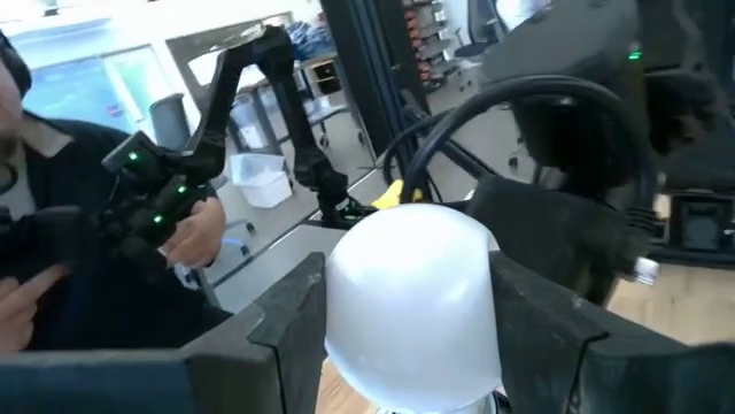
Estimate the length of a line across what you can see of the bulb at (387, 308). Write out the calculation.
Real span ~ 4.1 cm
Edges: (327, 308), (493, 308)
Apparent span = 493 - 327 = 166 px
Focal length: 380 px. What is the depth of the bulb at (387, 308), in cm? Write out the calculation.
Depth = focal length * real span / apparent span = 380 * 4.1 / 166 = 9.4 cm
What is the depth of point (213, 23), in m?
3.811
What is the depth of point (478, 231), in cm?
10.1
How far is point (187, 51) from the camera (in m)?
3.747
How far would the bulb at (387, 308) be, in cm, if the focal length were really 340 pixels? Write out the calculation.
Depth = focal length * real span / apparent span = 340 * 4.1 / 166 = 8.4 cm
